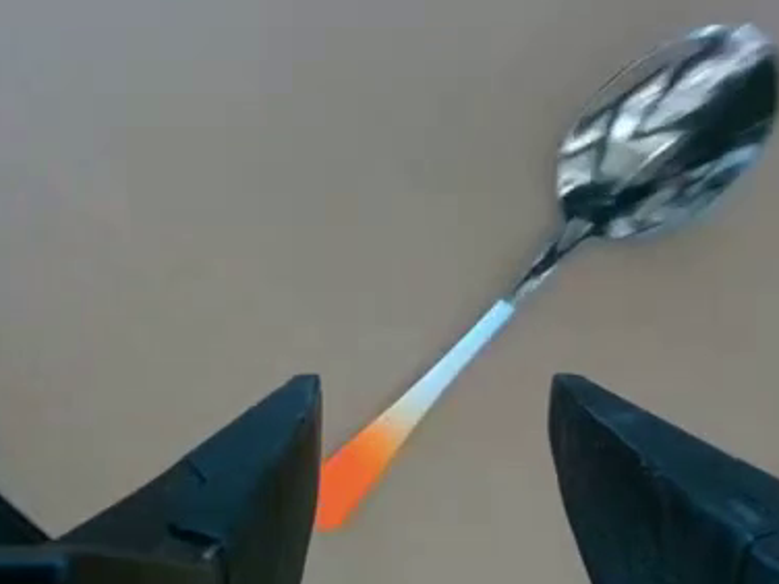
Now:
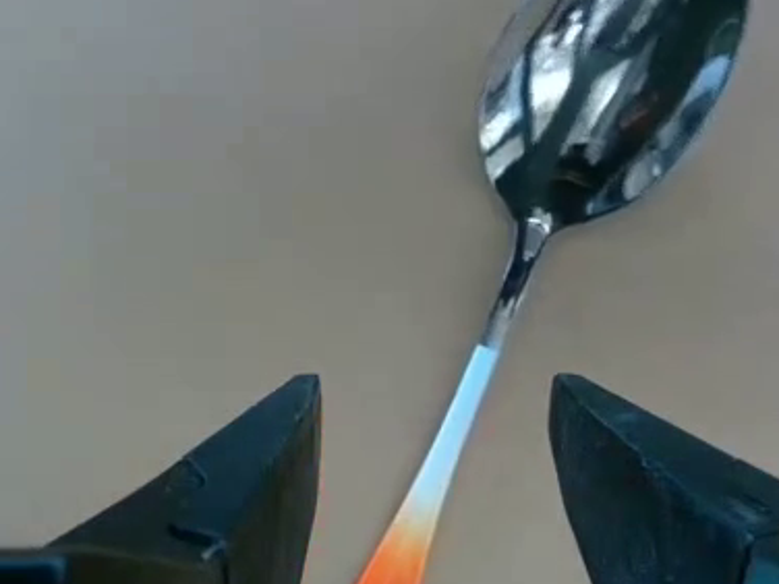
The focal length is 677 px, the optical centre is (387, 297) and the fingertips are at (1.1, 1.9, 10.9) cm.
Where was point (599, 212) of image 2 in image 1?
[629, 234]
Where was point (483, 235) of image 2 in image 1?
[534, 226]
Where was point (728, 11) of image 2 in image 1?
[758, 118]
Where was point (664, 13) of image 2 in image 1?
[715, 106]
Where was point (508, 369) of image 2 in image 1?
[518, 326]
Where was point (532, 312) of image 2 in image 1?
[551, 289]
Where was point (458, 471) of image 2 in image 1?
[451, 388]
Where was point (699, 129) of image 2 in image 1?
[724, 190]
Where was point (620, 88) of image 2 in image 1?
[669, 148]
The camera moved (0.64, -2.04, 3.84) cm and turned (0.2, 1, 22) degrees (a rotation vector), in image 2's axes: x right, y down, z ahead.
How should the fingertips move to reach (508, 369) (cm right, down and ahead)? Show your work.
In image 1: (518, 326)
Lens distortion: small
Without the rotation = (518, 326) rotated by (-0.2, -1, -22) degrees = (508, 279)
Parallax in y = 279 - 369 = -90 px
Pixels from centre = 279 - 297 = -18 px
Depth = (focal length * move down - pixels from centre * move ahead) / parallax = (677 * (-2.04) - (-18) * 3.84) / (-90) = (-1381.08 - (-69.12)) / (-90) = -1311.96 / (-90) = 14.6 cm
Right of the camera = (x - centre x) * depth / focal length = (508 - 387) * 14.6 / 677 = 2.6 cm
Down from the camera = (y - centre y) * depth / focal length = (369 - 297) * 14.6 / 677 = 1.6 cm
Offset = (right, down, depth) - fingertips = (2.6, 1.6, 14.6) - (1.1, 1.9, 10.9) = (1.5, -0.3, 3.7) cm
Would closing now pinch that exact spot? no
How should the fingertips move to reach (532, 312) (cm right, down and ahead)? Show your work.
In image 1: (551, 289)
Lens distortion: small
Without the rotation = (551, 289) rotated by (-0.2, -1, -22) degrees = (524, 233)
Parallax in y = 233 - 312 = -79 px
Pixels from centre = 233 - 297 = -64 px
Depth = (focal length * move down - pixels from centre * move ahead) / parallax = (677 * (-2.04) - (-64) * 3.84) / (-79) = (-1381.08 - (-245.76)) / (-79) = -1135.32 / (-79) = 14.4 cm
Right of the camera = (x - centre x) * depth / focal length = (532 - 387) * 14.4 / 677 = 3.1 cm
Down from the camera = (y - centre y) * depth / focal length = (312 - 297) * 14.4 / 677 = 0.3 cm
Offset = (right, down, depth) - fingertips = (3.1, 0.3, 14.4) - (1.1, 1.9, 10.9) = (2.0, -1.6, 3.5) cm
Would closing now pinch that exact spot? no
